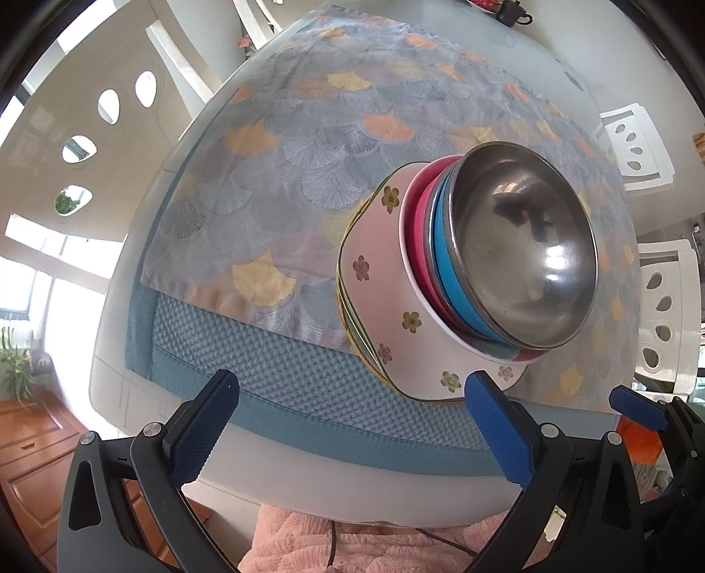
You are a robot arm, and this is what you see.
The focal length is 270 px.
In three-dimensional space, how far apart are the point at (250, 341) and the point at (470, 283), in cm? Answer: 14.4
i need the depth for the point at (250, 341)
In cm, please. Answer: 17.5
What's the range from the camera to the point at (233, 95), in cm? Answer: 20.4
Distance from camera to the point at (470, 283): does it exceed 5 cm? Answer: yes
